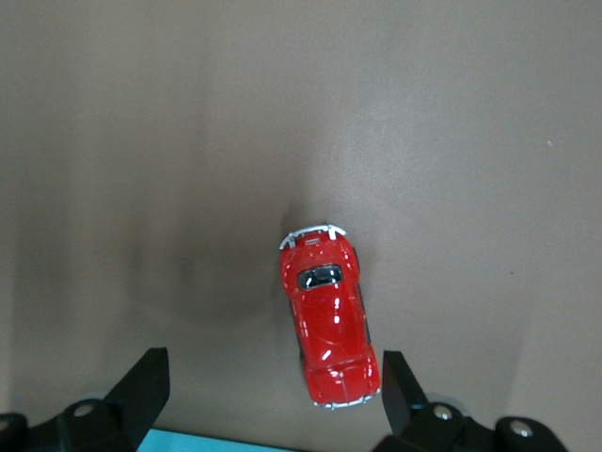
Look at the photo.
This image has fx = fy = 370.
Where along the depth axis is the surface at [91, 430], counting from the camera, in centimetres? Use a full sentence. In this image, the depth of the surface at [91, 430] is roughly 9.8 centimetres.
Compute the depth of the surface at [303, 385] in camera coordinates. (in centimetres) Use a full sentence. The surface at [303, 385] lies at roughly 23.9 centimetres from the camera.
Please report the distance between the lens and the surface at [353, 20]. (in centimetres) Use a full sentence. The depth of the surface at [353, 20] is 20.8 centimetres.
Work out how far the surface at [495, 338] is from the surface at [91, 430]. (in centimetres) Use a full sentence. In the real scene, the surface at [495, 338] and the surface at [91, 430] are separated by 23.0 centimetres, point to point.
